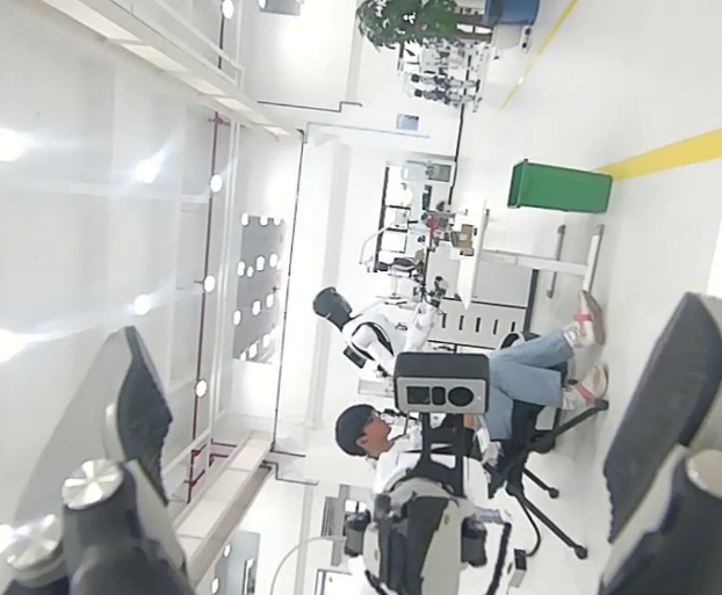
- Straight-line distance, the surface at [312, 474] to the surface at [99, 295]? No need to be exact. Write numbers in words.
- Three hundred ninety-four centimetres.
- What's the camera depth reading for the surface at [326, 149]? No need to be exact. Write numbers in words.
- Seven hundred forty-one centimetres.
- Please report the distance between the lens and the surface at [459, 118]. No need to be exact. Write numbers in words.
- Six hundred ninety-two centimetres.
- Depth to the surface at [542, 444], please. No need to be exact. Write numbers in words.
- Two hundred fifty-five centimetres.
